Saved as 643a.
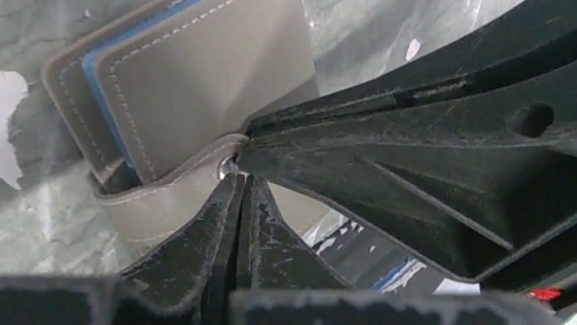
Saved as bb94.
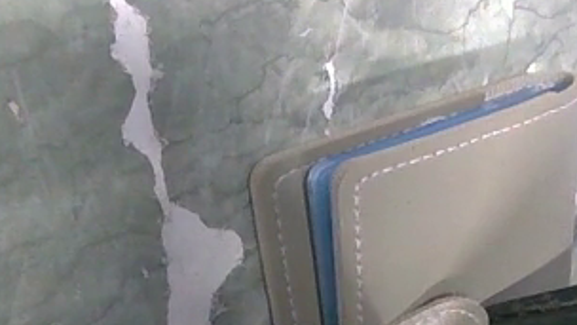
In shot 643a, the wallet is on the left.
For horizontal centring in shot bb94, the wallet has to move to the left.
